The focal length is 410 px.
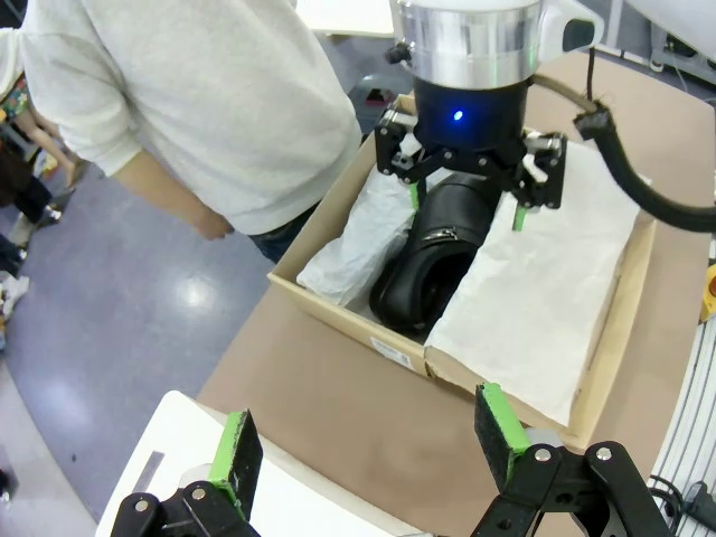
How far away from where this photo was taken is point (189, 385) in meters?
1.686

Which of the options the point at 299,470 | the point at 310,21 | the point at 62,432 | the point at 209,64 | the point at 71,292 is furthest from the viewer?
the point at 71,292

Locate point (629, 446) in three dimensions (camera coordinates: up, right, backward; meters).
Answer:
(-0.213, 0.334, -0.393)

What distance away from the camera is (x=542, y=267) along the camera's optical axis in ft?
1.442

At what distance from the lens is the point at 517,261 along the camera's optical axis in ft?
1.414

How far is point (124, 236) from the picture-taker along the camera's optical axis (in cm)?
223.1

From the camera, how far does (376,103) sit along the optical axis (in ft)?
4.656

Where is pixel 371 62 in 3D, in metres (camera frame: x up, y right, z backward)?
(1.299, 0.079, -2.249)

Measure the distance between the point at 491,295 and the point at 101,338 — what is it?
2.223m

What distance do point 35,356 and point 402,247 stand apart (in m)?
2.754

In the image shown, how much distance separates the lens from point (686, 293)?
44.7 centimetres

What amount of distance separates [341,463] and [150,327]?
1746 millimetres

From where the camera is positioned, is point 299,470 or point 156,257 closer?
point 299,470

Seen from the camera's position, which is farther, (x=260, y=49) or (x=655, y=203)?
(x=260, y=49)

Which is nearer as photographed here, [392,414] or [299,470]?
[299,470]

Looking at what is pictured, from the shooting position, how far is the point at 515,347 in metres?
0.415

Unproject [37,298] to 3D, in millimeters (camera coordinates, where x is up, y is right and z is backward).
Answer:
(-165, -2309, -2270)

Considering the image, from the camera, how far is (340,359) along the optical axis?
1.768ft

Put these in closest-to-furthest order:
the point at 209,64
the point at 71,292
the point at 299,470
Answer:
the point at 299,470 < the point at 209,64 < the point at 71,292

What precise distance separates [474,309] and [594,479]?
1.091ft

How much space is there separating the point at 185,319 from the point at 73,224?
5.067ft

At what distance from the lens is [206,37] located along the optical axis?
0.428 meters

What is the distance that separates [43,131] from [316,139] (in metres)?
3.023
